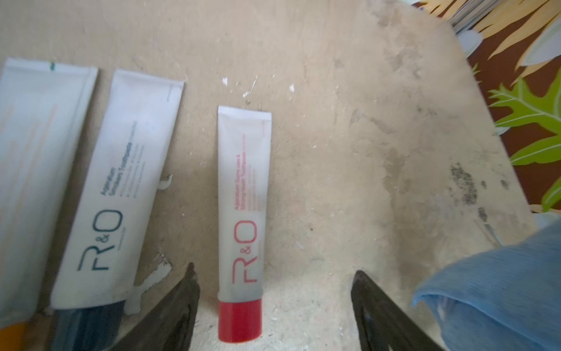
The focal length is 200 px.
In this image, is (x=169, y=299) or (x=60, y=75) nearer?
(x=169, y=299)

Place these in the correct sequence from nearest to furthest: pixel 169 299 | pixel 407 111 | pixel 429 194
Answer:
pixel 169 299, pixel 429 194, pixel 407 111

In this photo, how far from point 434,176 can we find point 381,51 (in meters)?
0.188

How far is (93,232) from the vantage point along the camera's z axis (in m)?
0.103

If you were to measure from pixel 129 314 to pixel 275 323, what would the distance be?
9.7cm

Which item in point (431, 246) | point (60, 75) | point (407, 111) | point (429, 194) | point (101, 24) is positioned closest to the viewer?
point (60, 75)

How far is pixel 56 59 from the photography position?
0.478ft

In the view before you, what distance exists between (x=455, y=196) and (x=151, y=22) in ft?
1.298

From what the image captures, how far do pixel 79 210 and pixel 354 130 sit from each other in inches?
9.53

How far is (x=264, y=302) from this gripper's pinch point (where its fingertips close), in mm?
69

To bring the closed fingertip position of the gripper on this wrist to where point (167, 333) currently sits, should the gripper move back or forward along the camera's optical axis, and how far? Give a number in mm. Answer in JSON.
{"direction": "back", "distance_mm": 27}

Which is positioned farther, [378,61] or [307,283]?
[378,61]

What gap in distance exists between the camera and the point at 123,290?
0.344ft

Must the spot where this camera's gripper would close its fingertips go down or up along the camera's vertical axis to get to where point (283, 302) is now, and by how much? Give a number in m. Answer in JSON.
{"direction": "down", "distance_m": 0.045}

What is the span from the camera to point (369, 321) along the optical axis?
0.267ft

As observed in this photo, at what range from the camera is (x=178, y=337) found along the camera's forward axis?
7.9cm

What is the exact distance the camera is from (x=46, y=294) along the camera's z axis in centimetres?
11.1

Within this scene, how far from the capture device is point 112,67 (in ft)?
0.519

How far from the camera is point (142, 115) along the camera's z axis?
0.144m

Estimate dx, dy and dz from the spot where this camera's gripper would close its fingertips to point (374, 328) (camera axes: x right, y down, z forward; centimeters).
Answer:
(3.9, 0.9, -1.6)

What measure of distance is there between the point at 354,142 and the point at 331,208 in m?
0.083

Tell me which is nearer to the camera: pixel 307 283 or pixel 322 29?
pixel 307 283

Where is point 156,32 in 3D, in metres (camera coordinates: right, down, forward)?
(-0.112, -0.121, 0.180)

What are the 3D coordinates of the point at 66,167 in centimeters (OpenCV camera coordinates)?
(-12.8, -0.3, 11.8)

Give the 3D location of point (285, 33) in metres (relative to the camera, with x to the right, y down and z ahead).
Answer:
(0.008, -0.157, 0.237)

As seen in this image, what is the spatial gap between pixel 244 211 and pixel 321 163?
98 millimetres

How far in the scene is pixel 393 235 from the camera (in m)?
0.207
